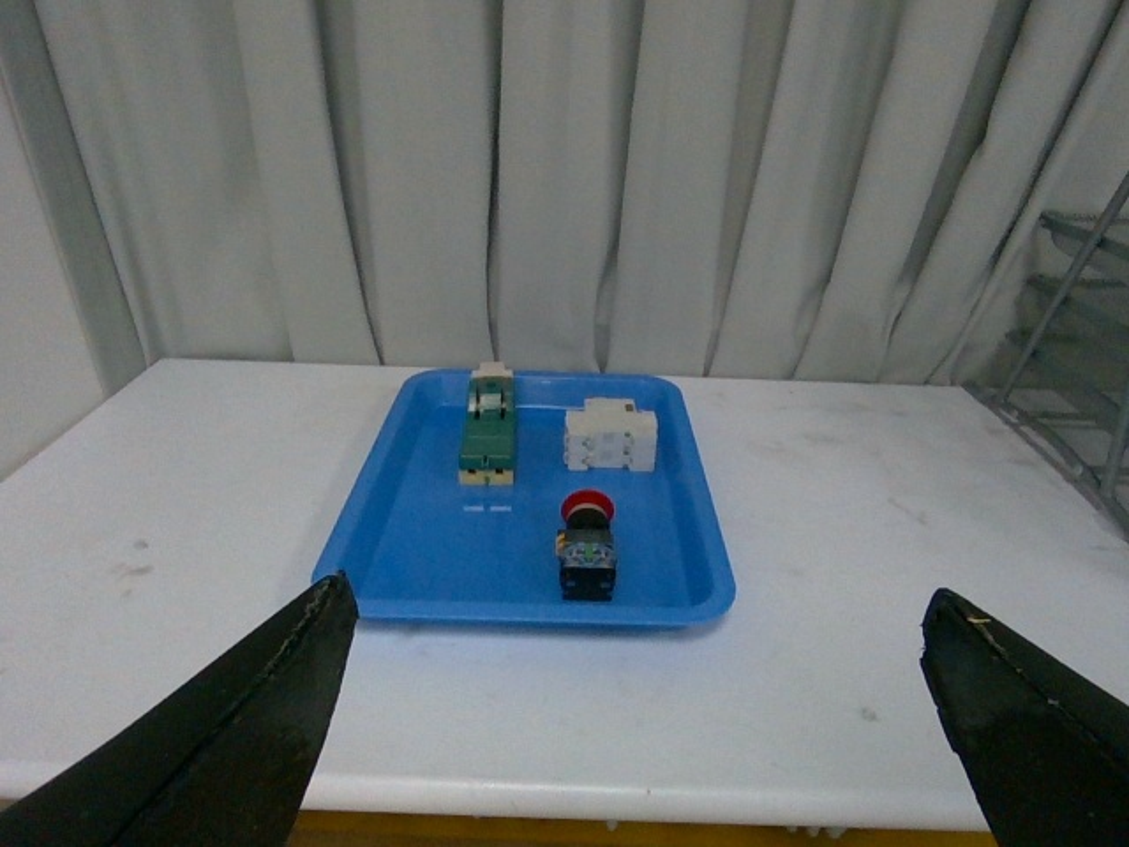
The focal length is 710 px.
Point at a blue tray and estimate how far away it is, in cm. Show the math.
Pixel: (433, 547)
Edges: (350, 495), (711, 502)
Size in the image = √((711 - 350)² + (502 - 495)²) = 361 px
Physical size ≈ 26.2 cm
Distance = focal length × physical size / size in the image = 710 × 26.2 / 361 = 51.5 cm
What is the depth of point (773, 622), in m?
0.456
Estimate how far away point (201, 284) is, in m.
0.707
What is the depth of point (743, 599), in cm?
47.3
